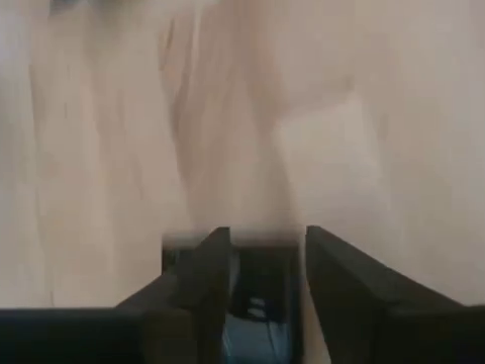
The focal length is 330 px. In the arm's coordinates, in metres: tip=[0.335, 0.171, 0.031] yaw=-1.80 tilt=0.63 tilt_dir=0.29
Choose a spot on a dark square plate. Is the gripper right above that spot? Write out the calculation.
Dark square plate: pixel (265, 288)
Spot straight below the gripper: (294, 241)
Error right in the picture ≈ -0.013 m
Error up in the picture ≈ -0.020 m
Picture right, in the arm's axes = (cos(yaw), sin(yaw)) = (cos(-1.80), sin(-1.80)) = (-0.227, -0.974)
Picture up, in the arm's axes = (-sin(yaw), cos(yaw)) = (0.974, -0.227)
Move = error right × picture right + error up × picture up = -0.013 × (-0.227, -0.974) + (-0.020) × (0.974, -0.227) = (-0.017, 0.017) m
Goal = tip + move = (0.335, 0.171) + (-0.017, 0.017) = (0.318, 0.188) m
Distance to move = √((-0.017)² + 0.017²) = 0.024 m
Lined up (within 0.02 m)? 0.024 ≥ 0.02, so no
